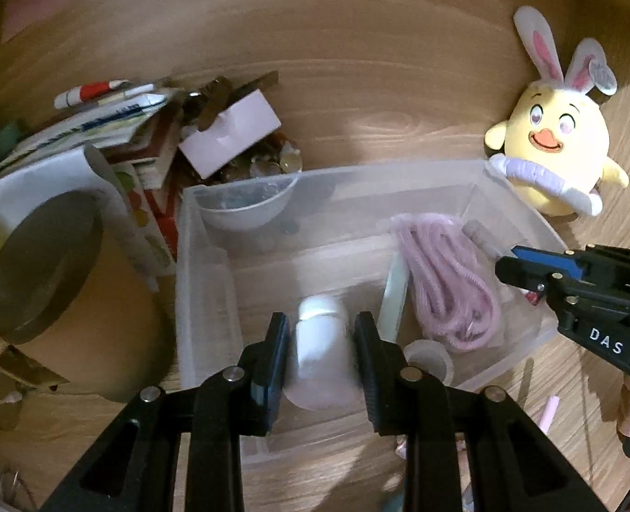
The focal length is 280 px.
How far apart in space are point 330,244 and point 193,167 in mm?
130

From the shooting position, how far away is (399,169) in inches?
7.82

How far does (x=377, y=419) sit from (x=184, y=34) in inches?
11.13

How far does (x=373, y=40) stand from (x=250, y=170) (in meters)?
0.179

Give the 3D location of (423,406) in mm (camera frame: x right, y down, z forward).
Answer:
(28, 39, 61)

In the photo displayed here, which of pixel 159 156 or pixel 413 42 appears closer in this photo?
pixel 159 156

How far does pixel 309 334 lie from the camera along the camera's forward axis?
105 millimetres

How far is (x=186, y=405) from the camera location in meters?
0.069

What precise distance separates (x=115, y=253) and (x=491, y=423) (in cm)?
16.6

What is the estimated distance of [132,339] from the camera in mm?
125

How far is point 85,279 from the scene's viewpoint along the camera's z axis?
0.286ft

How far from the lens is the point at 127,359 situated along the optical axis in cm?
12.3

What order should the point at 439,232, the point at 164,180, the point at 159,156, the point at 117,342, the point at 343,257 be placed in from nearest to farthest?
the point at 117,342 < the point at 159,156 < the point at 164,180 < the point at 439,232 < the point at 343,257

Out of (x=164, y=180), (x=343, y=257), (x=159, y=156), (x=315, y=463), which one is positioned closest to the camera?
(x=315, y=463)

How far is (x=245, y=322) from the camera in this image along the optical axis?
19.4 cm

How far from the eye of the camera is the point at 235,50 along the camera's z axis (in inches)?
7.50

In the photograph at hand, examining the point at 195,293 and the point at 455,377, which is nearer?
the point at 195,293

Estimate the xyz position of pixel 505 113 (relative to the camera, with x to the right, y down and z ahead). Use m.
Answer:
(0.279, -0.209, 0.302)

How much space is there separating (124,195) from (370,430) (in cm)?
17.9

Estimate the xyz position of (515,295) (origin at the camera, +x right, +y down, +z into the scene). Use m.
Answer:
(0.185, 0.037, 0.209)

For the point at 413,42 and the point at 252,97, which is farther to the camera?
the point at 413,42

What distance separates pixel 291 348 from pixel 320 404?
0.080 feet

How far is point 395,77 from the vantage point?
246mm
